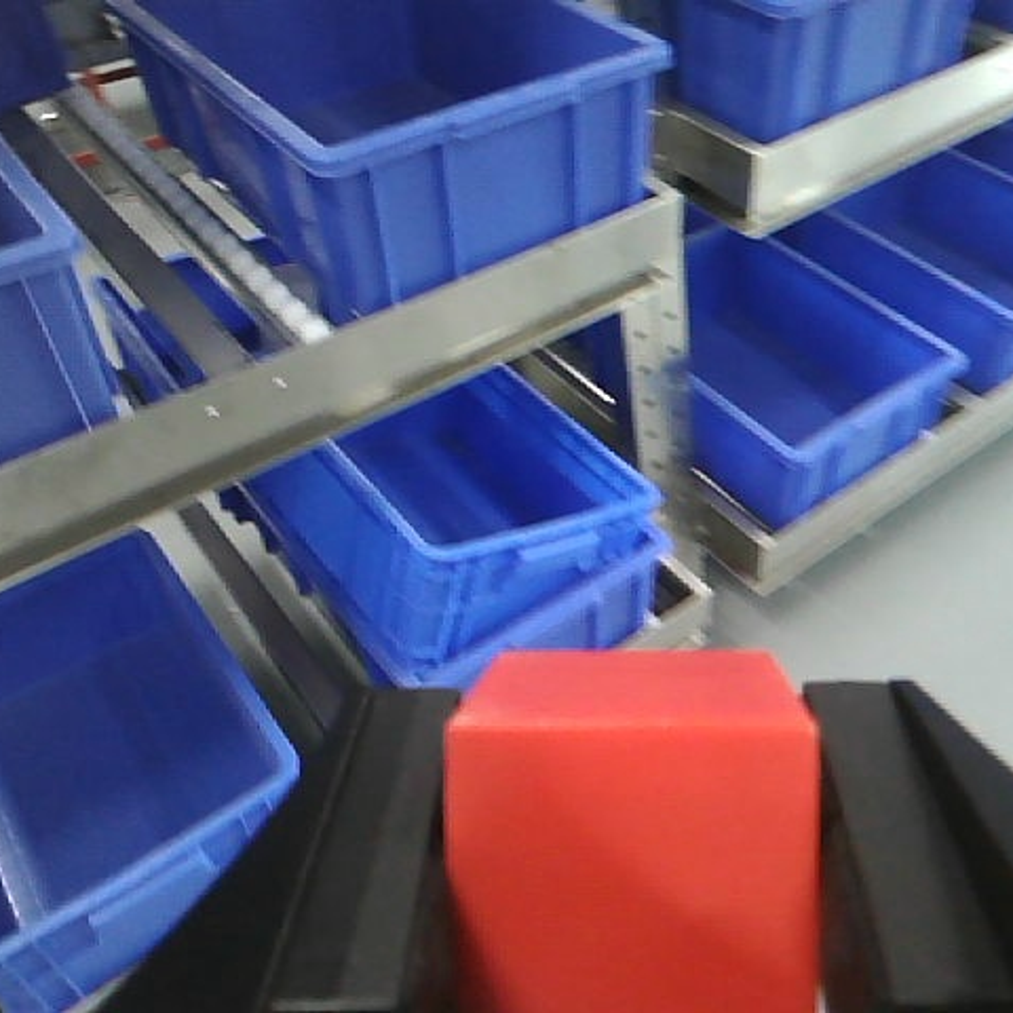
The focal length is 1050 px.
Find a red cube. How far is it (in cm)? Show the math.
Location: (634, 792)
Opposite edges: (446, 832), (817, 832)
Size in pixels = 817 - 446 = 371 px
Actual size ≈ 3.3 cm
Distance = focal length · actual size / size in pixels = 1050 · 3.3 / 371 = 9.3 cm
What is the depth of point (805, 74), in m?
1.117
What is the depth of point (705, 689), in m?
0.103
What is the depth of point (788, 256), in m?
1.639
